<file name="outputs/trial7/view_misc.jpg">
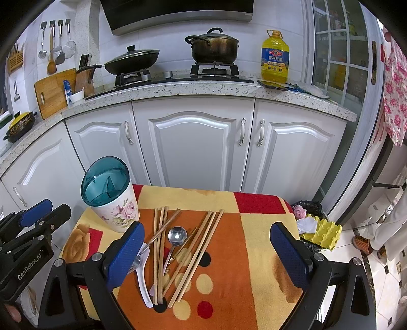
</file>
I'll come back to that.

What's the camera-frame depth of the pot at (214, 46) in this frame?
489 millimeters.
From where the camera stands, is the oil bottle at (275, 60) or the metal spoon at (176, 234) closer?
The metal spoon.
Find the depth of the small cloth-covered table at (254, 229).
333 millimeters.
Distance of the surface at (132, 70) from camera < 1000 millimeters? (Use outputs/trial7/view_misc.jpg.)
Yep.
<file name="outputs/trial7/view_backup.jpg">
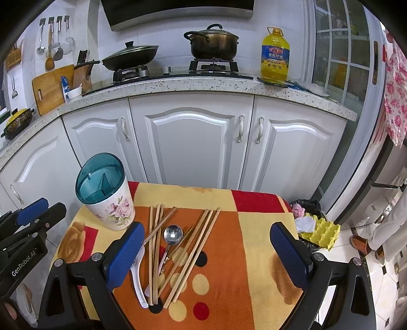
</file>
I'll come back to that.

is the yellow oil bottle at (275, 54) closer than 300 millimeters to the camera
Nope.
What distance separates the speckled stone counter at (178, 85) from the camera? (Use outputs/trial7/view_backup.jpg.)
417 millimeters.
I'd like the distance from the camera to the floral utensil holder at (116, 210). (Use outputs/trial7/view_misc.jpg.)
269 millimeters.
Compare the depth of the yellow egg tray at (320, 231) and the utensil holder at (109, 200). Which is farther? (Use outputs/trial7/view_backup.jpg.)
The yellow egg tray.
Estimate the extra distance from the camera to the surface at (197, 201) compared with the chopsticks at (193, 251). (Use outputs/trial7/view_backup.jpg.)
100 millimeters.
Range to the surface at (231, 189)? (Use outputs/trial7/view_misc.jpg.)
736 millimeters.
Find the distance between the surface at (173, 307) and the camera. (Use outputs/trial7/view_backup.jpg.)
200 millimeters.
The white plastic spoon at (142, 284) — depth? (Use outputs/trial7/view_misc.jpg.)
226 millimeters.
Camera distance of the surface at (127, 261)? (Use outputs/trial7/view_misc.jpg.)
79 millimeters.
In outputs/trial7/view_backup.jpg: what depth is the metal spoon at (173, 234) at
296 millimeters.
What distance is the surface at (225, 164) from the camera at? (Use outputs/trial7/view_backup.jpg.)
644 millimeters.
